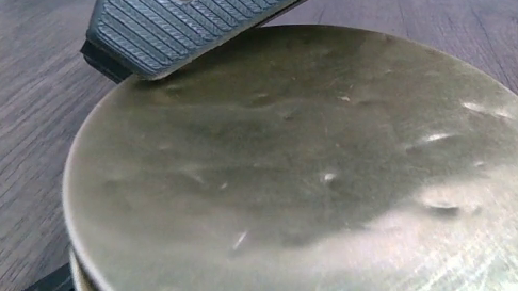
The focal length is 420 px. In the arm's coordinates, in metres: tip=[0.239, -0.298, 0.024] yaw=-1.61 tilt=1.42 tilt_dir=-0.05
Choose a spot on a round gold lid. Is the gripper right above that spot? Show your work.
Round gold lid: pixel (324, 193)
Where the gripper would land: (318, 261)
Gap right in the picture ≈ -0.002 m
Gap up in the picture ≈ -0.012 m (as if seen from straight overhead; perspective puts the point's pixel above the landing spot)
Picture right, in the arm's axes = (cos(yaw), sin(yaw)) = (cos(-1.61), sin(-1.61)) = (-0.039, -0.999)
Picture up, in the arm's axes = (-sin(yaw), cos(yaw)) = (0.999, -0.039)
Move = gap right × picture right + gap up × picture up = -0.002 × (-0.039, -0.999) + (-0.012) × (0.999, -0.039) = (-0.012, 0.002) m
Goal = tip + move = (0.239, -0.298) + (-0.012, 0.002) = (0.227, -0.296) m
Length of the move = √((-0.012)² + 0.002²) = 0.012 m
Lined up (within 0.02 m)? 0.012 < 0.02, so yes
